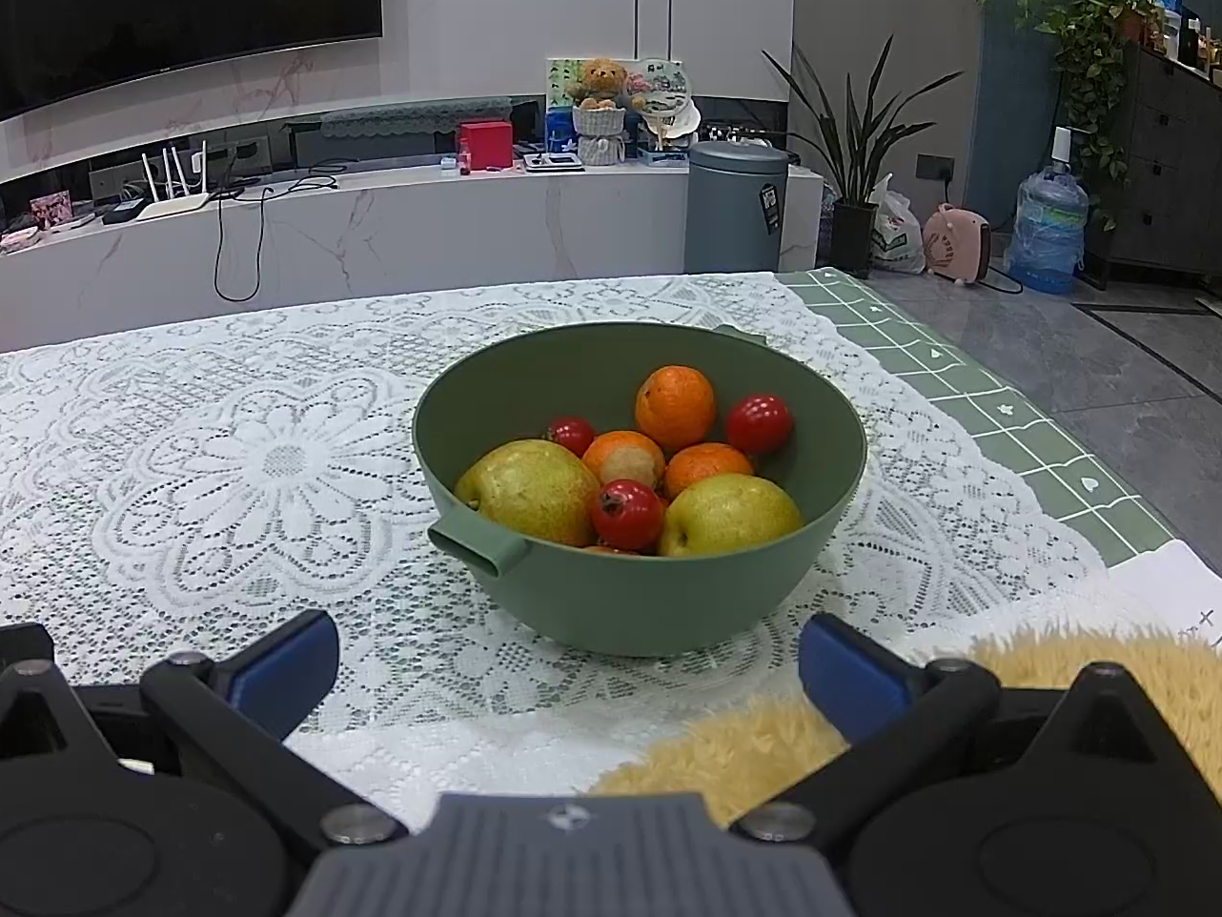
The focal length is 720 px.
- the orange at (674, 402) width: 40 millimeters
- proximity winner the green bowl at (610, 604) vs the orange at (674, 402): the green bowl
